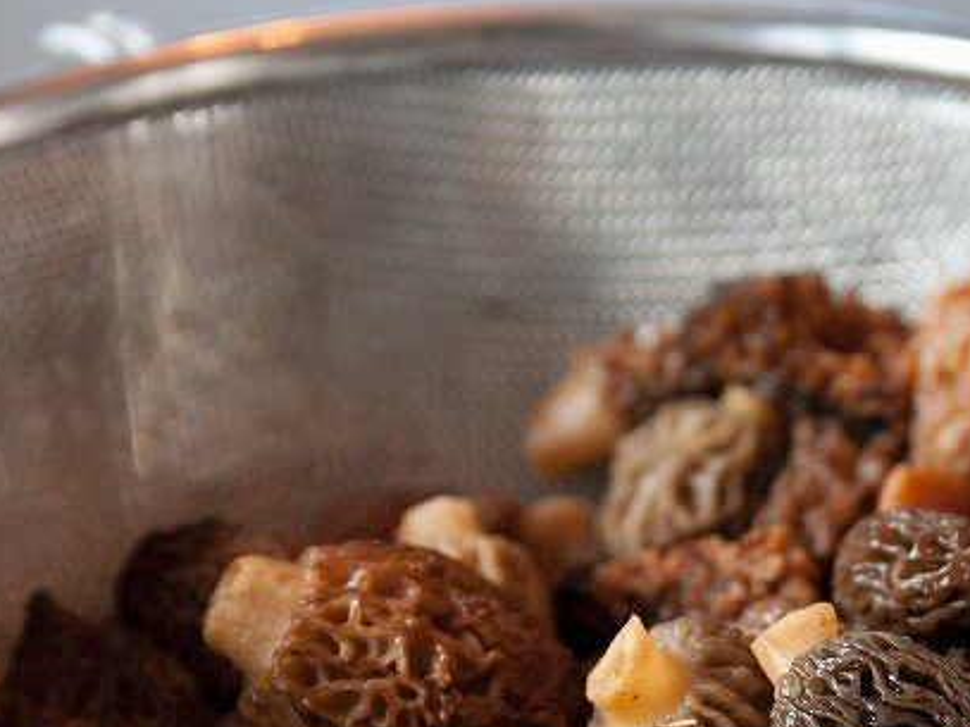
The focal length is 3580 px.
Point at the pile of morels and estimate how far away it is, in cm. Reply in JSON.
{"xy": [687, 639], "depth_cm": 35.5}
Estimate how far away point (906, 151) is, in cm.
41.0
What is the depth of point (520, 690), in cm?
35.5
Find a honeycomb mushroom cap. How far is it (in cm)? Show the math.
Position in the image: (394, 663)
Endpoints: (208, 613), (577, 716)
Apparent size = sqrt((577 - 208)**2 + (716 - 613)**2) = 383 px
Actual size ~ 3.8 cm
Distance = focal length * actual size / apparent size = 3580 * 3.8 / 383 = 35.5 cm
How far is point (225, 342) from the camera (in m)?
0.411
